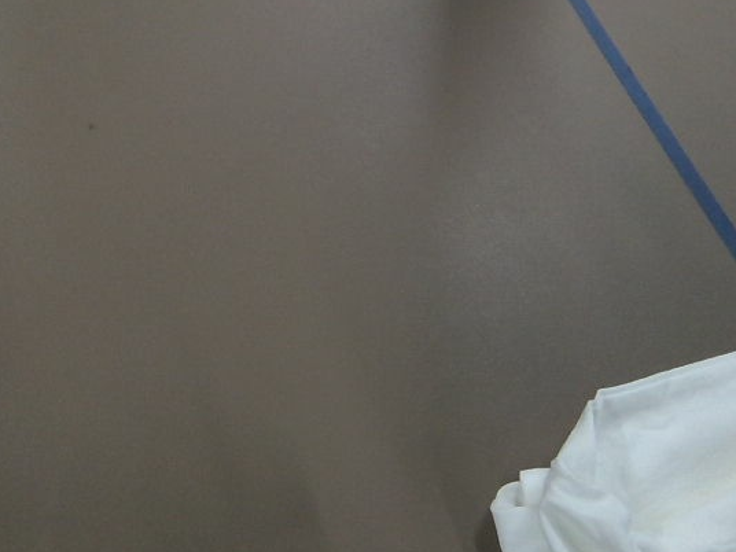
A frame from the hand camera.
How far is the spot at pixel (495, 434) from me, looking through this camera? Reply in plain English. Somewhere near 26.4 cm.
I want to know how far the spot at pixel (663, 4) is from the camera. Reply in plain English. It's 37.7 cm away.
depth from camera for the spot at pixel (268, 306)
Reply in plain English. 28.2 cm.
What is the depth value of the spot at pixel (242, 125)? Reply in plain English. Its depth is about 32.4 cm.
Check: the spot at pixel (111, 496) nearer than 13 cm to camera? No
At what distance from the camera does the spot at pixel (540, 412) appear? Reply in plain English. Roughly 26.9 cm.
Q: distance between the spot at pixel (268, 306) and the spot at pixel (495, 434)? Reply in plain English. They're about 11.1 cm apart.
